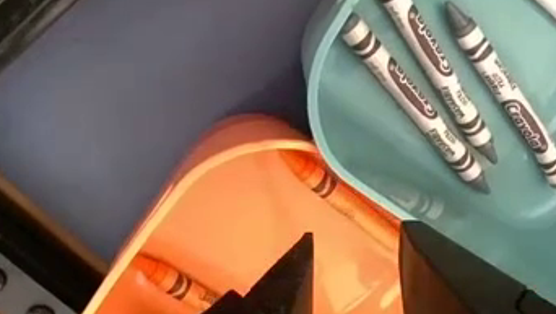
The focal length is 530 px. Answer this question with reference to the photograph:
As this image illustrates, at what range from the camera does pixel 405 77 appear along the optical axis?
0.182 metres

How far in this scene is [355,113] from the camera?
0.185 m

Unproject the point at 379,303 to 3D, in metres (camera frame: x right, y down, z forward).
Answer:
(0.043, 0.062, 0.224)

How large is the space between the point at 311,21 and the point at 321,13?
0.015 m

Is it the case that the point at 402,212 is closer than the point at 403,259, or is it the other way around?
the point at 403,259

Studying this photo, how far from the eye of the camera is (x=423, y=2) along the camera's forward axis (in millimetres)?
178

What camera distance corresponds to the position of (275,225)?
0.202 meters

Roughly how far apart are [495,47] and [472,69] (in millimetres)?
11

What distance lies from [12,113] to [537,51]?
0.186 meters

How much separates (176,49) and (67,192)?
0.064 meters

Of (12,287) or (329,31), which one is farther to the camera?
(12,287)

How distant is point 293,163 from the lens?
0.190 meters

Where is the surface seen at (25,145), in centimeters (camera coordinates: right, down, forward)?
(-8.5, -0.4, 17.9)

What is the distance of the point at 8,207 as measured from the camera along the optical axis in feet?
0.596

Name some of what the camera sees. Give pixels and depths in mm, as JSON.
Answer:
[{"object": "orange plastic tray", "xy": [210, 246], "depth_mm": 201}]

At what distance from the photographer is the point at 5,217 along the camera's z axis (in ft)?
0.584

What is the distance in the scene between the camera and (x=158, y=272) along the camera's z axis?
0.197 meters

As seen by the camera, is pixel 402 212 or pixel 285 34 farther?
pixel 285 34
